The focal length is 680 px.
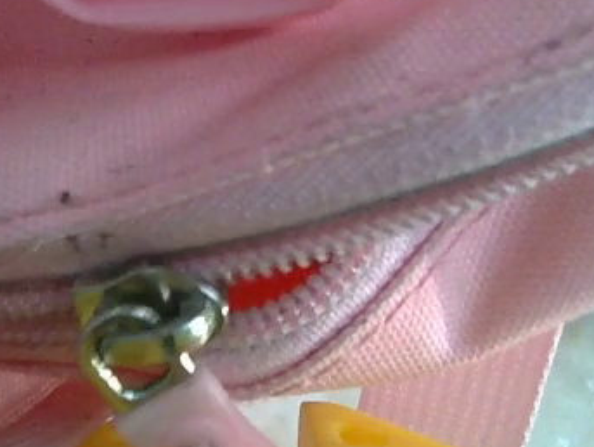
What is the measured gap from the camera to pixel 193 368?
6.0 centimetres

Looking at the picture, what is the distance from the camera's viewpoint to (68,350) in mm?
63

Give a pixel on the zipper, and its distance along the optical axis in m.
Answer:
(395, 260), 0.065 m

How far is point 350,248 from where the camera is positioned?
64 mm

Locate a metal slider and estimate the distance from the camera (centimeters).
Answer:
[149, 324], 5.8 centimeters

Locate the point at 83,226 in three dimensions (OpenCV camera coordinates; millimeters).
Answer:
(-20, 0, 62)

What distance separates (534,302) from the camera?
0.239 ft

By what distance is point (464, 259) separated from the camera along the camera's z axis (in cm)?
6.9

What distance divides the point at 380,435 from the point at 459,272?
2.5 centimetres

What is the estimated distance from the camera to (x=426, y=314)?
70mm

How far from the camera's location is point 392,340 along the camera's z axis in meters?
0.070

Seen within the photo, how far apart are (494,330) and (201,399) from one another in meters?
0.032

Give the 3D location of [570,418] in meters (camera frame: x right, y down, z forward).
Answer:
(0.118, 0.084, 0.307)

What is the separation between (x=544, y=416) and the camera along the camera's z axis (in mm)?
300

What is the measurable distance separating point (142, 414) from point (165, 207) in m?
0.019
